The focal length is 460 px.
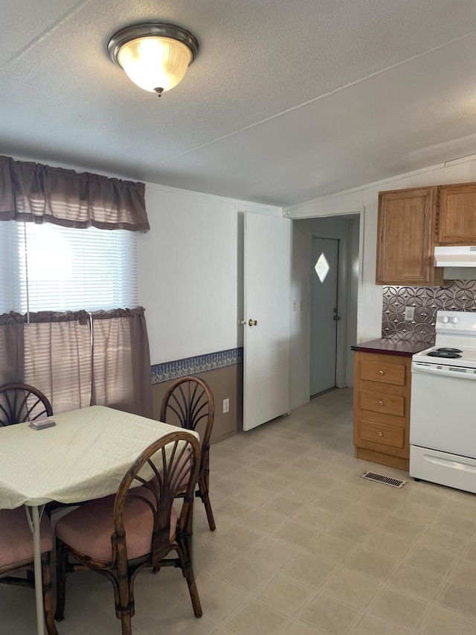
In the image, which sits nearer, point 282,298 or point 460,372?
point 460,372

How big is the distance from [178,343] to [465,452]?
2.20m

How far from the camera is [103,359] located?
3.02 m

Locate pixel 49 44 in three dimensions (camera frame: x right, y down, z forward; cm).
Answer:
(-66, -96, 163)

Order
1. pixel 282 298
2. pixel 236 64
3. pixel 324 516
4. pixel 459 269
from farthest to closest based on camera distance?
pixel 282 298
pixel 459 269
pixel 324 516
pixel 236 64

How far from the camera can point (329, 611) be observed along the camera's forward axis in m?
2.07

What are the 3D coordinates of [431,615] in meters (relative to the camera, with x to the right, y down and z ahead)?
(0.85, 1.31, 2.05)

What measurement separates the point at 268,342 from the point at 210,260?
101 cm

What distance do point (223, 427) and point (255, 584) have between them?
1961 millimetres

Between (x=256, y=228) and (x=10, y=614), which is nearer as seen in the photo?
(x=10, y=614)

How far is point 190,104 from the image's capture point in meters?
2.21

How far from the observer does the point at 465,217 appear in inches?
134

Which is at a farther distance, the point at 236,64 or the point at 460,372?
the point at 460,372

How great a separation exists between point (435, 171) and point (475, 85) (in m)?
1.45

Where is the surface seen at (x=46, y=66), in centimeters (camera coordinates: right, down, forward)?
(-73, -95, 176)

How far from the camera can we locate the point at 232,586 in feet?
7.32

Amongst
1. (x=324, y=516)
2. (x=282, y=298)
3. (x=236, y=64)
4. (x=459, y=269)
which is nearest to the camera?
(x=236, y=64)

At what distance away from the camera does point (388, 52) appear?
1.92 meters

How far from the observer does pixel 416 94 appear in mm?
2398

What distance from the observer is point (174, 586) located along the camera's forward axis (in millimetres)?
2238

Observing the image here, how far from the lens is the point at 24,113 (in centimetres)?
214

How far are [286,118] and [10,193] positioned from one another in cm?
154

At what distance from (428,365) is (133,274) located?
2159 millimetres
